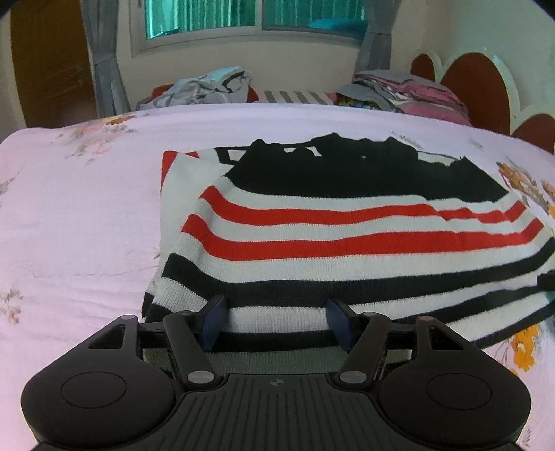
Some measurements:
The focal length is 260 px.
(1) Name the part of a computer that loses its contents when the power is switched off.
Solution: RAM
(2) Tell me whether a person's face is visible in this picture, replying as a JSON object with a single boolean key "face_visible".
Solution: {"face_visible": false}
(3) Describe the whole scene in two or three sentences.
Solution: A folded cloth item with black, white, grey and red stripes lies on a pale pink, flower-patterned surface that looks like a bed. Behind it are a few more heaps of fabric and a window with grey curtains. Two black gripper fingers reach in from the bottom edge of the view.
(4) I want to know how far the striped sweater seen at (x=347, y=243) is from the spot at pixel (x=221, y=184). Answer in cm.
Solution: 11.6 cm
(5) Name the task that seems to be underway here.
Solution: Folding laundry
